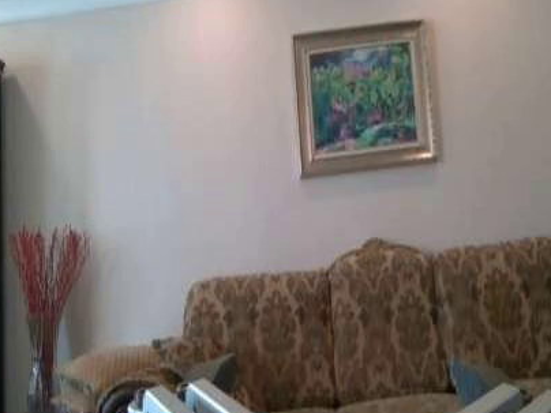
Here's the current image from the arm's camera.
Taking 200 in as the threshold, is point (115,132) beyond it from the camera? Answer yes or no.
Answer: no
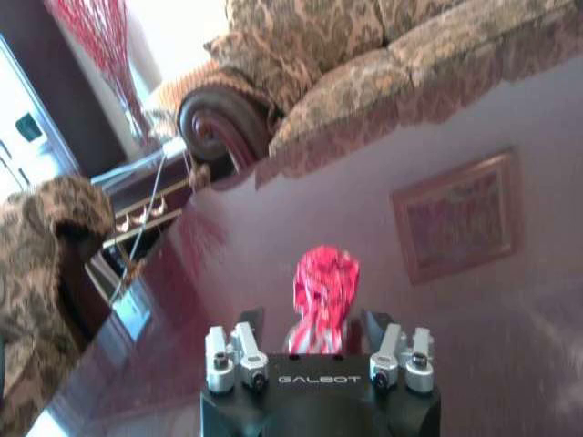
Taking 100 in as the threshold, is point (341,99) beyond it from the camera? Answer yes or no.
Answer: no
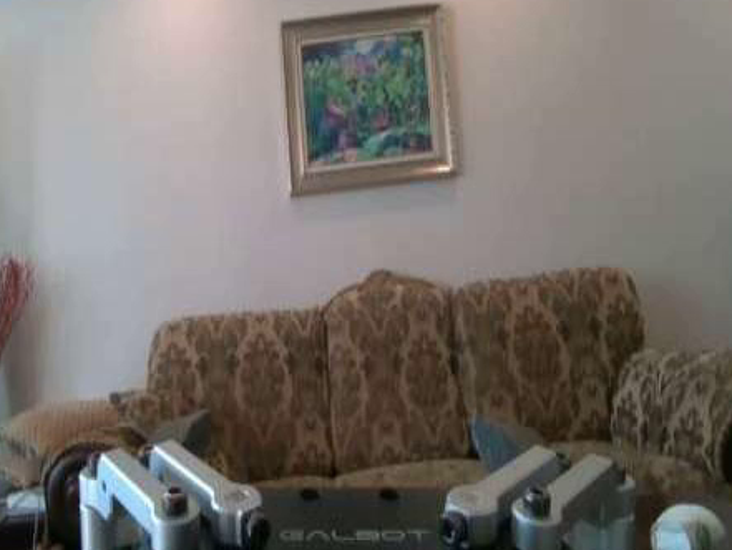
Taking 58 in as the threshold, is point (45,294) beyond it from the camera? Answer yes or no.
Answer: yes
